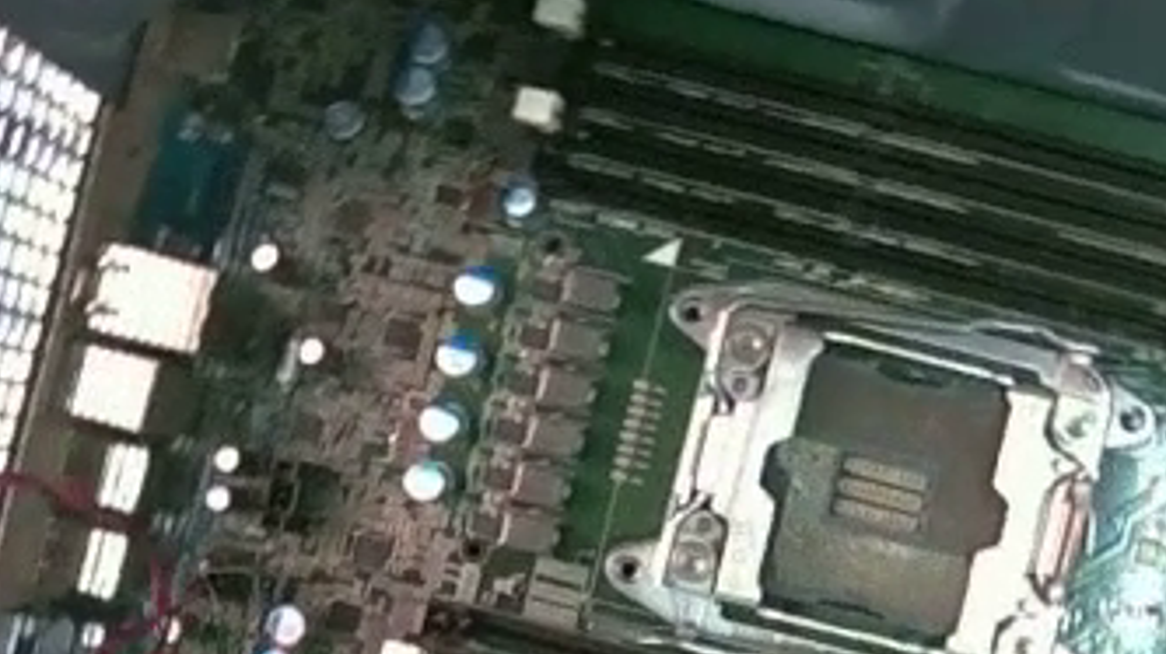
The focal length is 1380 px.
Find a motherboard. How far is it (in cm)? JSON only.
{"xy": [810, 505], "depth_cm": 28.7}
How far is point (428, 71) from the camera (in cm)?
29.0
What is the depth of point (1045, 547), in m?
0.284
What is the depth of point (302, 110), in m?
0.295
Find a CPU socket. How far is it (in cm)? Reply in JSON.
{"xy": [887, 470], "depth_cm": 28.7}
